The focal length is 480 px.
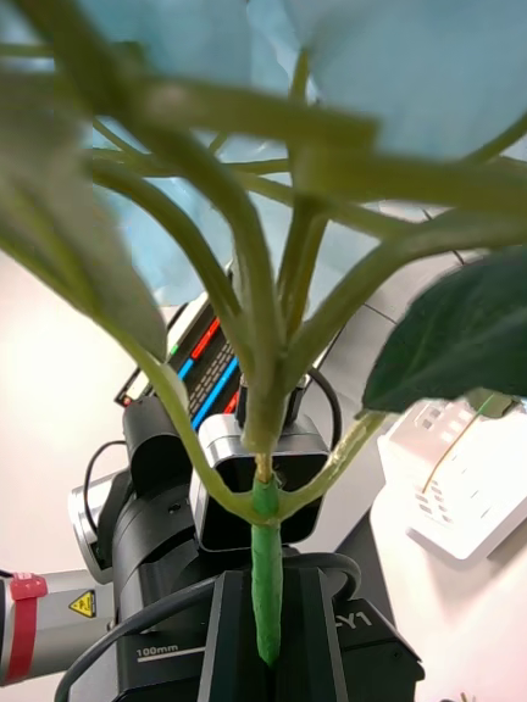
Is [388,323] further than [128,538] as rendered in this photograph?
Yes

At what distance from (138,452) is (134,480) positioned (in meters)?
0.016

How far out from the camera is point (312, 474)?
0.155 metres

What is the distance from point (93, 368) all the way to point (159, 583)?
2.370 metres

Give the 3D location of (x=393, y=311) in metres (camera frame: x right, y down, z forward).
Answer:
(0.606, -0.185, 2.239)

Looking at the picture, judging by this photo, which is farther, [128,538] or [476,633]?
[476,633]

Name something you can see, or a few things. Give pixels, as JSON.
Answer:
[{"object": "blue flower", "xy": [378, 51]}]

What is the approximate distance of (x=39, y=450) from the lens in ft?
8.028

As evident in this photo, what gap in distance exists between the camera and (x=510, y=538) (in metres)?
0.626

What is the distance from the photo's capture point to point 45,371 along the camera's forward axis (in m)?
2.410

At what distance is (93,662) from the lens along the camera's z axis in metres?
0.152

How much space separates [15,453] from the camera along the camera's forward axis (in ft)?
8.040

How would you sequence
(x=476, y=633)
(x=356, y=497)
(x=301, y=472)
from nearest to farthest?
(x=301, y=472)
(x=476, y=633)
(x=356, y=497)

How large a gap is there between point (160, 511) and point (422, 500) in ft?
1.944

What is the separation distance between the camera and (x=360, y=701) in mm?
157

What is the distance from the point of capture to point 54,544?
2502 millimetres

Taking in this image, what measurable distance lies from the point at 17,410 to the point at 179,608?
256.7 cm

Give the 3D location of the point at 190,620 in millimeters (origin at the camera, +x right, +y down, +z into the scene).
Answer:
(-24, 90, 159)
